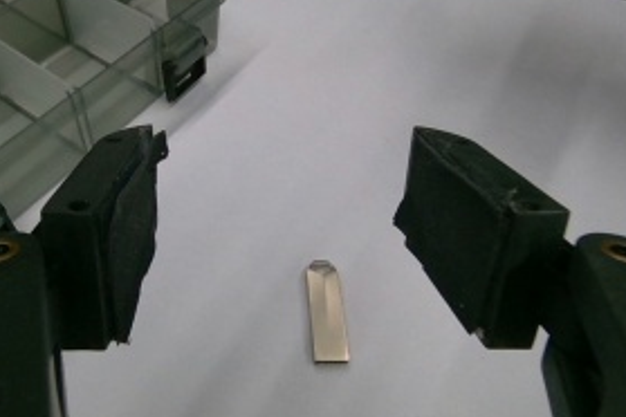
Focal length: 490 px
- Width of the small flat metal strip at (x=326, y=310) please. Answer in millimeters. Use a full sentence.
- Edge to edge, the small flat metal strip at (x=326, y=310) spans 13 mm.
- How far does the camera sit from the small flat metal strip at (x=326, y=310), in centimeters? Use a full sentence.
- The camera is separated from the small flat metal strip at (x=326, y=310) by 18.1 cm.
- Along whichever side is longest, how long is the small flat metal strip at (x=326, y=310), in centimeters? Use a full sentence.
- In the real world, the longest dimension of the small flat metal strip at (x=326, y=310) is about 3.7 cm.
